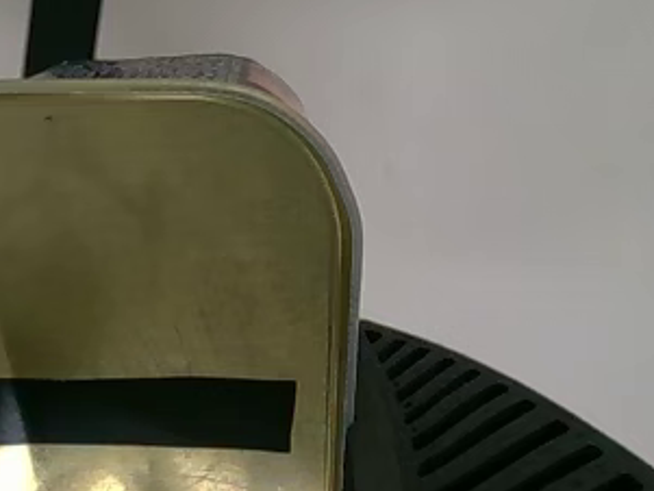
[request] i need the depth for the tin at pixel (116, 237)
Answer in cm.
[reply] It's roughly 9.3 cm from the lens.
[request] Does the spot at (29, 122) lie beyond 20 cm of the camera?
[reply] no
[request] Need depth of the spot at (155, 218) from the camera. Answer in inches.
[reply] Estimated at 3.6 in.
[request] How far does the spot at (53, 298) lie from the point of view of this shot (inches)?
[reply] About 3.7 in from the camera.
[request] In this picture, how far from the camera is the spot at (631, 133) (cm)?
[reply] Approximately 25.4 cm.
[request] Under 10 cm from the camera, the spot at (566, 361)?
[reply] no
